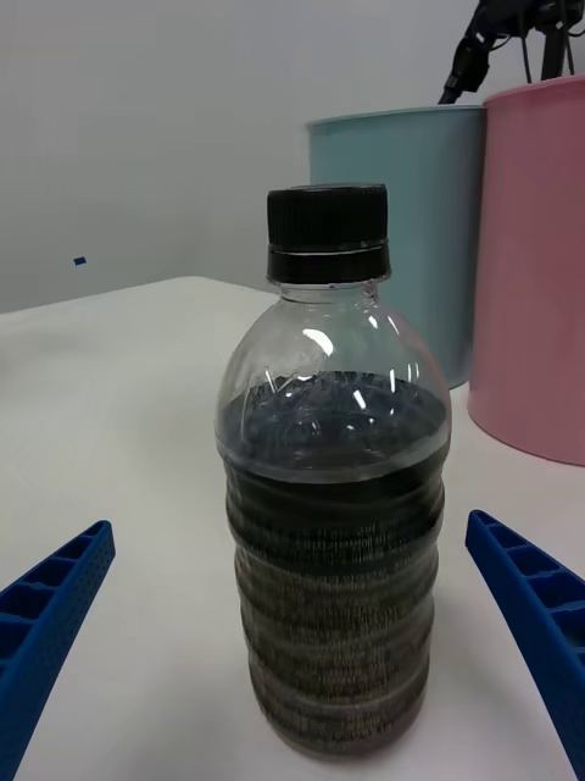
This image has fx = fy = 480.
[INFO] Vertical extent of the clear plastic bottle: 0.179 m
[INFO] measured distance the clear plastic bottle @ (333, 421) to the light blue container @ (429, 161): 0.295 m
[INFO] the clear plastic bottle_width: 0.058 m
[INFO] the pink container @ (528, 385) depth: 0.312 m
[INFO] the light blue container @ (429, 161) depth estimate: 0.336 m
